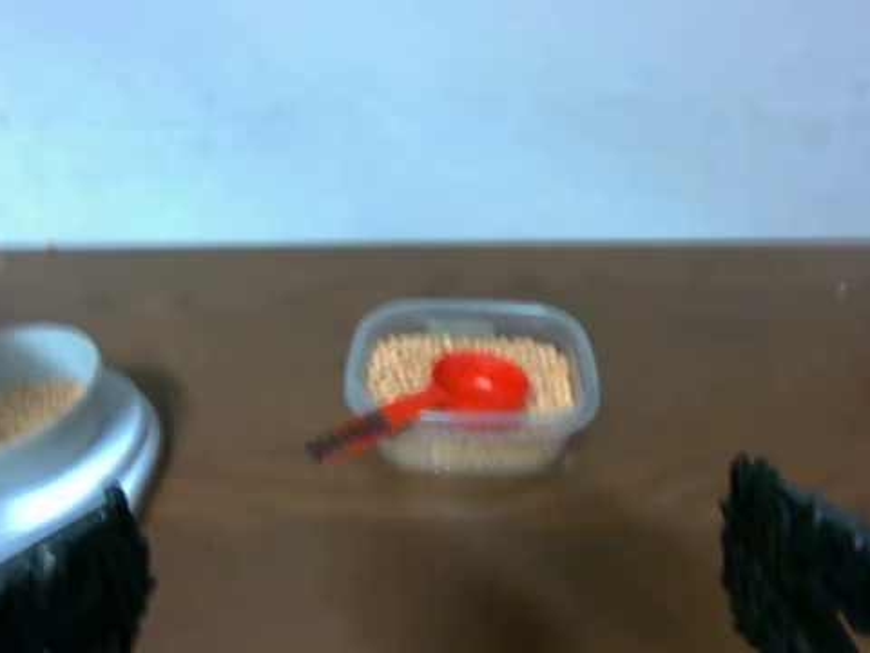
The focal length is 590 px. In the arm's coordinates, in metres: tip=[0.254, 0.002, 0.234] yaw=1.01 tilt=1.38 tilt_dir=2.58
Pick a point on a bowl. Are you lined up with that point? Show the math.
Bowl: at (35, 352)
Where the gripper would land if lowered straight down: below the picture
Offset right in the picture ~ -0.263 m
Offset up in the picture ~ 0.254 m
Picture right, in the arm's axes = (cos(yaw), sin(yaw)) = (cos(1.01), sin(1.01)) = (0.532, 0.847)
Picture up, in the arm's axes = (-sin(yaw), cos(yaw)) = (-0.847, 0.532)
Move = offset right * picture right + offset up * picture up = -0.263 * (0.532, 0.847) + 0.254 * (-0.847, 0.532) = (-0.355, -0.088) m
Goal = tip + move = (0.254, 0.002) + (-0.355, -0.088) = (-0.101, -0.086) m
Length of the move = sqrt((-0.355)**2 + (-0.088)**2) = 0.366 m
Lined up (within 0.02 m)? 0.366 >= 0.02, so no
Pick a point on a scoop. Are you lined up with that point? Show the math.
Scoop: at (479, 383)
Where the gripper would land if lowered straight down: below the picture
Offset right in the picture ~ 0.037 m
Offset up in the picture ~ 0.224 m
Picture right, in the arm's axes = (cos(yaw), sin(yaw)) = (cos(1.01), sin(1.01)) = (0.532, 0.847)
Picture up, in the arm's axes = (-sin(yaw), cos(yaw)) = (-0.847, 0.532)
Move = offset right * picture right + offset up * picture up = 0.037 * (0.532, 0.847) + 0.224 * (-0.847, 0.532) = (-0.170, 0.151) m
Goal = tip + move = (0.254, 0.002) + (-0.170, 0.151) = (0.084, 0.153) m
Length of the move = sqrt((-0.170)**2 + 0.151**2) = 0.227 m
Lined up (within 0.02 m)? 0.227 >= 0.02, so no
